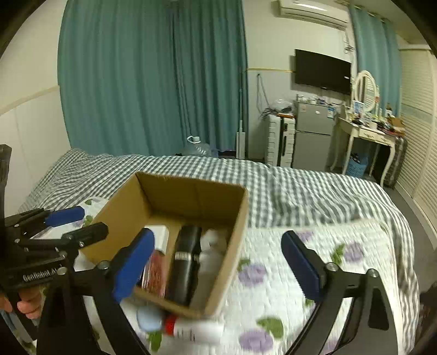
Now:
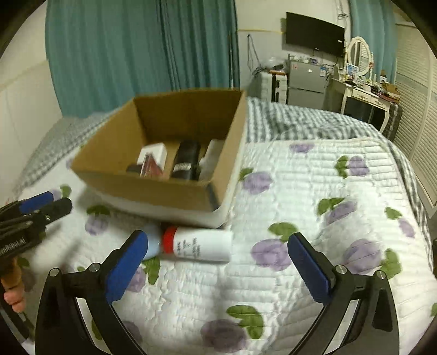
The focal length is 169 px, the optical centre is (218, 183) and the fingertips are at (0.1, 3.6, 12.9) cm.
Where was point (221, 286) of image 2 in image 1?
out of view
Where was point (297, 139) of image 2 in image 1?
[299, 226]
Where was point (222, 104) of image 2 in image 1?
[226, 196]
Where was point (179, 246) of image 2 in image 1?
[178, 333]
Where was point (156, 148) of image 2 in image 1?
[159, 229]
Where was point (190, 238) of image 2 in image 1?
[188, 328]
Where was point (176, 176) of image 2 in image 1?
[177, 268]
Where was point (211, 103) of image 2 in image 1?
[215, 195]
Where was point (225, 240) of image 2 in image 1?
[217, 330]
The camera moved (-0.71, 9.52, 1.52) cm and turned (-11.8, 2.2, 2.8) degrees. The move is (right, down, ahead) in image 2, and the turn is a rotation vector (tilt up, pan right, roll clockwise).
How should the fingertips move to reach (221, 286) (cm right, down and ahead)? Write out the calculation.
In image 1: out of view, so can't triangulate
Estimated depth ≈ 16.1 cm
Right of the camera ≈ 0.4 cm
Down from the camera ≈ 11.4 cm
Offset = (right, down, depth) - fingertips = (0.4, 11.4, 16.1) - (0.1, 3.6, 12.9) = (0.3, 7.8, 3.2) cm
Is that point where the fingertips would close? no
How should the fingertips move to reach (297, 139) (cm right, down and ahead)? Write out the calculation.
In image 1: (299, 226)
Lens distortion: too large to triangulate
Estimated depth ≈ 28.6 cm
Right of the camera ≈ 15.1 cm
Down from the camera ≈ -8.3 cm
Offset = (right, down, depth) - fingertips = (15.1, -8.3, 28.6) - (0.1, 3.6, 12.9) = (15.0, -11.9, 15.7) cm
Is that point where the fingertips would close? no
